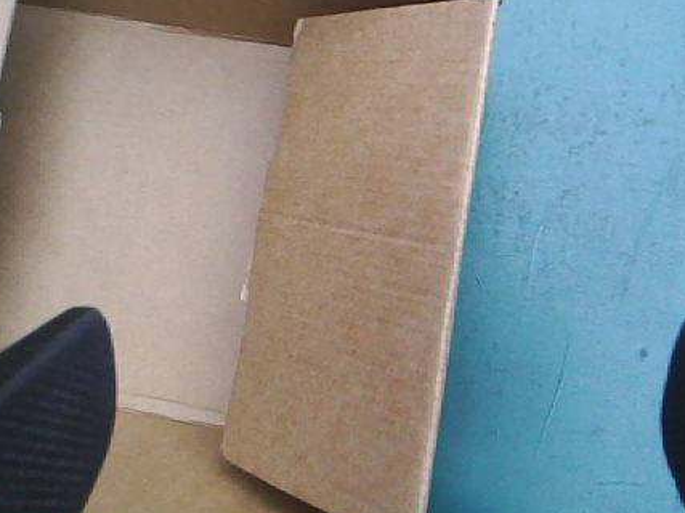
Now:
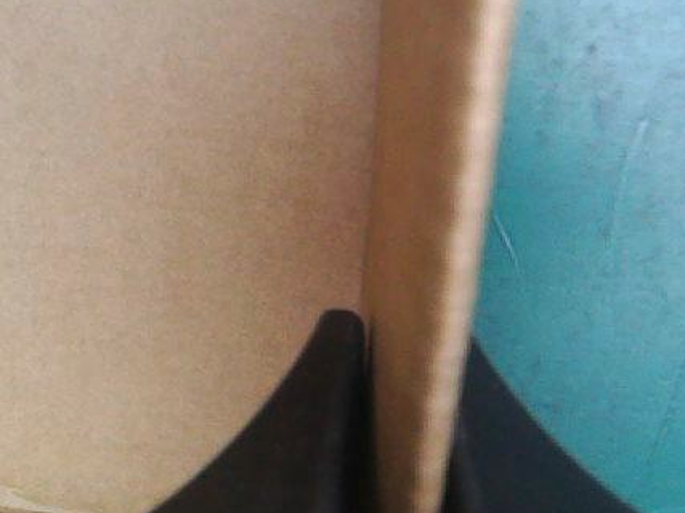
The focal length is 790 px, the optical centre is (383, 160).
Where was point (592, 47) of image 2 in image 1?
[517, 192]
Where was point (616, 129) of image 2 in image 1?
[529, 229]
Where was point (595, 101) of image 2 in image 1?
[519, 216]
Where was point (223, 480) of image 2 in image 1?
on the gripper
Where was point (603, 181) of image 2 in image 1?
[524, 254]
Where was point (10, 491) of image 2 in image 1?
[220, 407]
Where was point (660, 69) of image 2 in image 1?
[547, 203]
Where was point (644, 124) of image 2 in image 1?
[541, 227]
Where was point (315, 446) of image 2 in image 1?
on the gripper
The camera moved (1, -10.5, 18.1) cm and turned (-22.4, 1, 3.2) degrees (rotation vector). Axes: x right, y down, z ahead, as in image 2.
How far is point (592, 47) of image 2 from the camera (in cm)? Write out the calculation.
Same point in image 1: (517, 192)
Lens distortion: small
Without the rotation = (517, 192) rotated by (22.4, -1, -3.2) degrees = (504, -136)
Disparity in y = -136 − 47 = -183 px
Pixels from centre = -136 − 160 = -296 px
Depth = (focal length × move down − pixels from centre × move ahead) ÷ disparity = (790 × (-10.5) − (-296) × 18.1) ÷ (-183) = (-8295 − (-5357.6)) ÷ (-183) = -2937.4 ÷ (-183) = 16.1 cm
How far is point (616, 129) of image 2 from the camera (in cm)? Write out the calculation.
Same point in image 1: (529, 229)
Lens distortion: small
Without the rotation = (529, 229) rotated by (22.4, -1, -3.2) degrees = (516, -96)
Disparity in y = -96 − 129 = -225 px
Pixels from centre = -96 − 160 = -256 px
Depth = (focal length × move down − pixels from centre × move ahead) ÷ disparity = (790 × (-10.5) − (-256) × 18.1) ÷ (-225) = (-8295 − (-4633.6)) ÷ (-225) = -3661.4 ÷ (-225) = 16.3 cm
